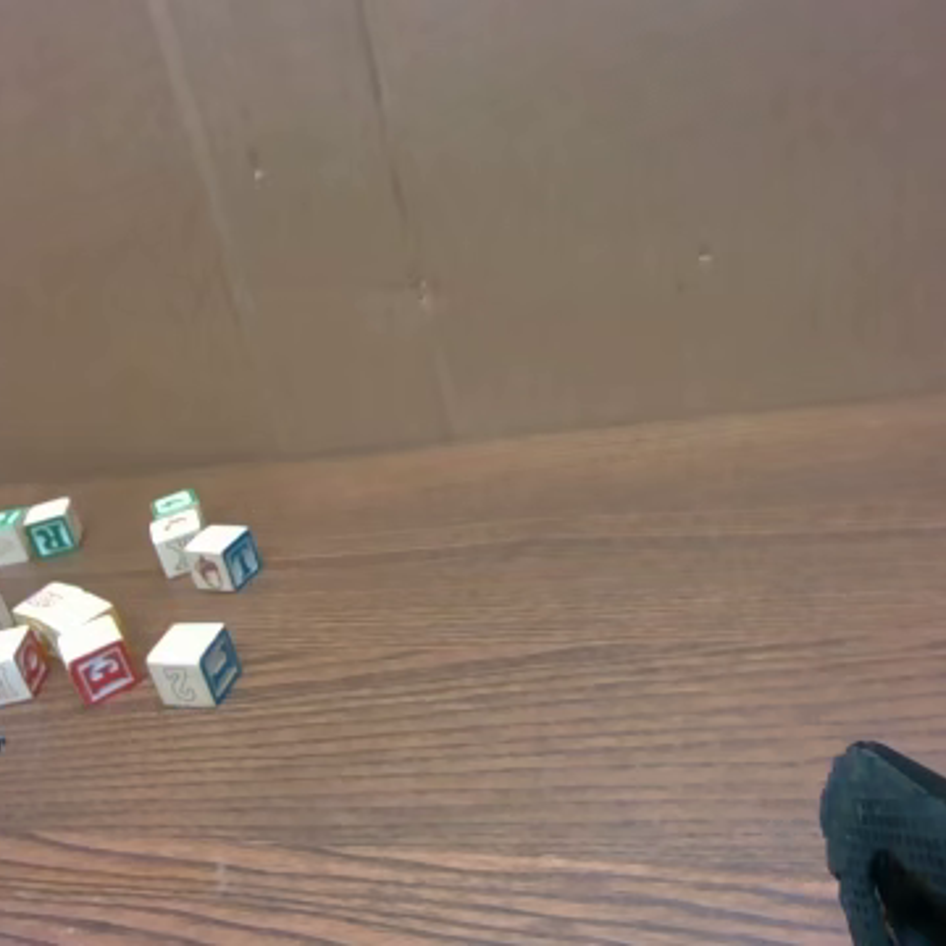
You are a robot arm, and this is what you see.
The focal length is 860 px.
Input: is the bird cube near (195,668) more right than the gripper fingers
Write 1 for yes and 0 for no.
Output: 0
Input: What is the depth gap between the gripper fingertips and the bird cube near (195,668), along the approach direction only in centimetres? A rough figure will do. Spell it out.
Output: twenty-six centimetres
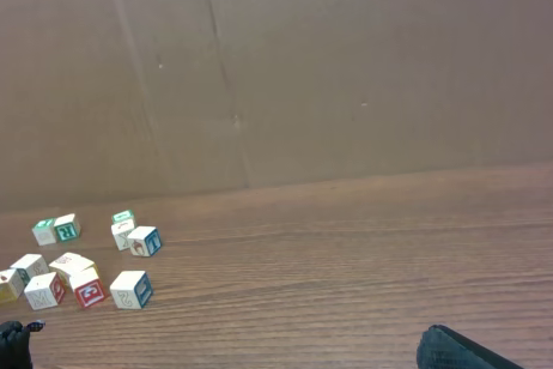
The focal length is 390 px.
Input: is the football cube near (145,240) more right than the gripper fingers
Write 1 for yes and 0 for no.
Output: 0
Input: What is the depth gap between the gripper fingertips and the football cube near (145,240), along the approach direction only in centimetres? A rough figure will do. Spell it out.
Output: thirty-seven centimetres
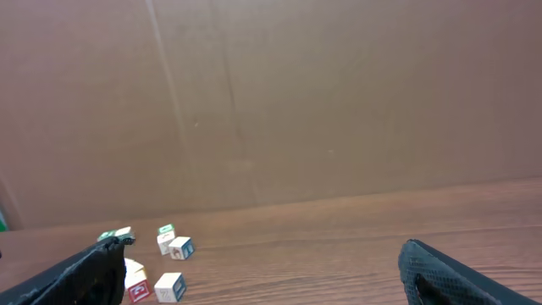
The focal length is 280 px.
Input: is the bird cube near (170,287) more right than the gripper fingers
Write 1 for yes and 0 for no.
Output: 0
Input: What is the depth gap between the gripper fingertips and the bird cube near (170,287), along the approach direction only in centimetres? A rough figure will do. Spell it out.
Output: twenty-one centimetres
